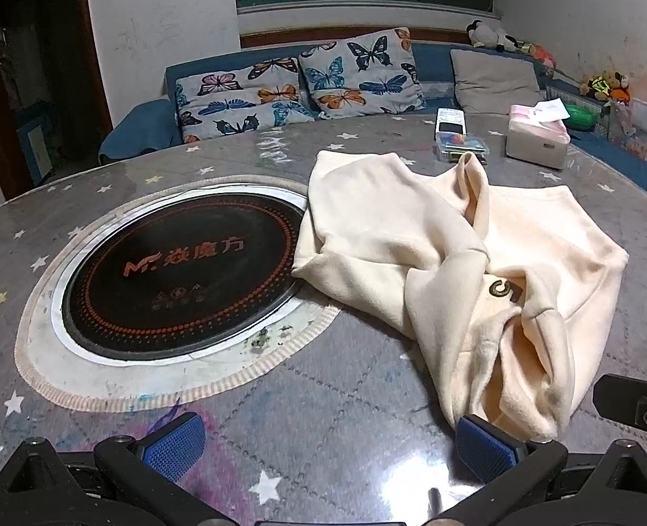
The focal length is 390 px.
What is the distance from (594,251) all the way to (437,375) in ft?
0.709

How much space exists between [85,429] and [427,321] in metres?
0.210

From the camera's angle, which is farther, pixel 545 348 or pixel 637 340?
pixel 637 340

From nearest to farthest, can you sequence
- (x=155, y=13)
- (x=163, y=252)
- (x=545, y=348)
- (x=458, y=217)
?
(x=545, y=348) < (x=458, y=217) < (x=163, y=252) < (x=155, y=13)

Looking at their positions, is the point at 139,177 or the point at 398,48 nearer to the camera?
the point at 139,177

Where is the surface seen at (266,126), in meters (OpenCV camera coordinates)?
(-0.255, -0.618, 1.681)

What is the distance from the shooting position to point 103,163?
123.9cm

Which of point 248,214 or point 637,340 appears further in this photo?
point 248,214

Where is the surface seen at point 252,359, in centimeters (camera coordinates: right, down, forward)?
(-4.3, 5.7, 22.7)

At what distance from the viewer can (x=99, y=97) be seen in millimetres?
1793

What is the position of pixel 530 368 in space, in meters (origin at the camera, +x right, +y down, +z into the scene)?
(0.101, 0.048, 0.167)

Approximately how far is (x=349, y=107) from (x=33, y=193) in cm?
158.7

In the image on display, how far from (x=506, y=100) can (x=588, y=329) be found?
7.327ft

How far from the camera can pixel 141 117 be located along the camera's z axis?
1.440m

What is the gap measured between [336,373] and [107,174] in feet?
1.705

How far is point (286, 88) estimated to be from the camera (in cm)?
182.1

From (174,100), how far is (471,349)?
199.4cm

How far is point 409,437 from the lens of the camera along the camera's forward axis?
6.95 inches

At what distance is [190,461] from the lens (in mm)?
116

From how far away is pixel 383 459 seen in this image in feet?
0.551

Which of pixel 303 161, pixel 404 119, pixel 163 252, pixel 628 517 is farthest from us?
pixel 404 119

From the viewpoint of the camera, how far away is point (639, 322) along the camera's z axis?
0.742 feet

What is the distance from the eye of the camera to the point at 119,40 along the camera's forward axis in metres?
1.661
